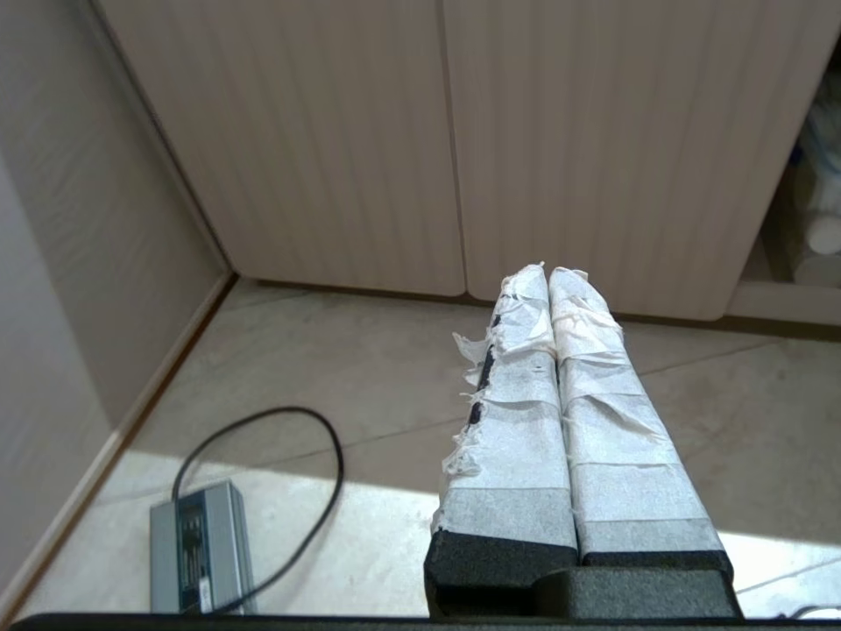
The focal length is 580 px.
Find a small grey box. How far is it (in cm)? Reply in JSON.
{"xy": [201, 555], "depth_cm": 69.8}
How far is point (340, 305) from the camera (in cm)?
104.3
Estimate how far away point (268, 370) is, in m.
0.950
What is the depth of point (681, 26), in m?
0.597
